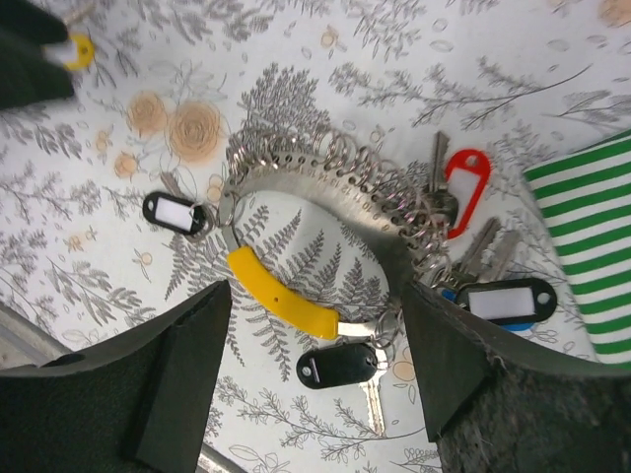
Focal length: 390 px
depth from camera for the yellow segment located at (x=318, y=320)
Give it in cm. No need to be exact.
Maybe 22 cm.
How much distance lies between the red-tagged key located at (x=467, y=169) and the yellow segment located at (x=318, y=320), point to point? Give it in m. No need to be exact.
The distance is about 0.11 m.
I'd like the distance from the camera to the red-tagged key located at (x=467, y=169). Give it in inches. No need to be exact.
I'd estimate 8 in.
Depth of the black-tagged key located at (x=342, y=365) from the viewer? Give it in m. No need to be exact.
About 0.22 m.
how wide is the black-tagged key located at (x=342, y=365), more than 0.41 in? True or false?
true
